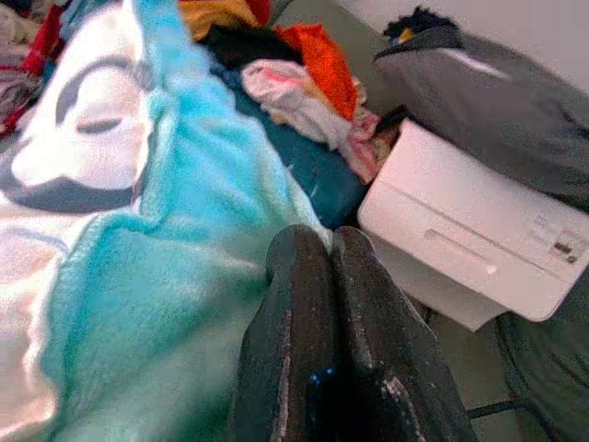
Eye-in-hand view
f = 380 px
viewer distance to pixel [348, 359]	60 mm.
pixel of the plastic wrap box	Not in view.
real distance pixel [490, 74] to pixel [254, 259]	605 mm.
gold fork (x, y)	Gold fork not visible.
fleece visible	Yes.
